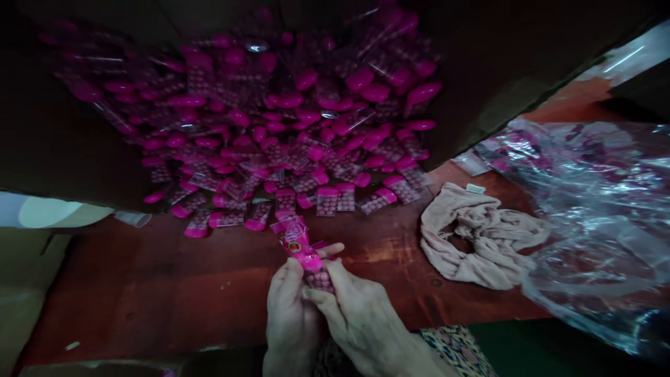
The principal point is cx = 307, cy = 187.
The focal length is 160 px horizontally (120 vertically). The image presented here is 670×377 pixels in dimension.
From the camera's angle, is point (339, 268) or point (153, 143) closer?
point (339, 268)

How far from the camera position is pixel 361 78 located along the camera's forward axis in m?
0.238

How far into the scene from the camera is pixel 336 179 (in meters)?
0.327

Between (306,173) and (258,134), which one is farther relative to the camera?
(306,173)

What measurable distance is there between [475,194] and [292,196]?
31.6cm

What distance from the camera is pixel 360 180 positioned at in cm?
31.1

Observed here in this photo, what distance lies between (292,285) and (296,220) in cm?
8.8

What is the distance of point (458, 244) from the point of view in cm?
25.9

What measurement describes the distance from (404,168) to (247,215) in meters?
0.324

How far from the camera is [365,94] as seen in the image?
24.7cm

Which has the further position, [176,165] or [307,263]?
[176,165]

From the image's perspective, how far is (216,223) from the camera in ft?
1.021

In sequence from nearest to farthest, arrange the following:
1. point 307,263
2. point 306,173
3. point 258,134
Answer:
point 307,263 < point 258,134 < point 306,173

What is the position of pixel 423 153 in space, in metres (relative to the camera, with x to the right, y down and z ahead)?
(0.196, -0.077, 0.278)

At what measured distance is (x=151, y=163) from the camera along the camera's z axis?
33.0 cm

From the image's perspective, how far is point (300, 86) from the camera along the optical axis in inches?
10.24

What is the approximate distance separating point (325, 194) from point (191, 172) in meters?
0.278

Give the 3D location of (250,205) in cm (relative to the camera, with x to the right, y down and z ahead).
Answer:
(-11.4, 5.0, 33.3)

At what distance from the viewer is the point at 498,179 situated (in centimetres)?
30.1

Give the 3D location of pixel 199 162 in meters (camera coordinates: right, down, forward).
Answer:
(-0.220, -0.067, 0.337)

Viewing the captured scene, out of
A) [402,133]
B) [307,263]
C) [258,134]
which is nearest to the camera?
[307,263]

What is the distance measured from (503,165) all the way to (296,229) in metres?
0.393

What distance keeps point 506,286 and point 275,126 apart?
0.465 meters
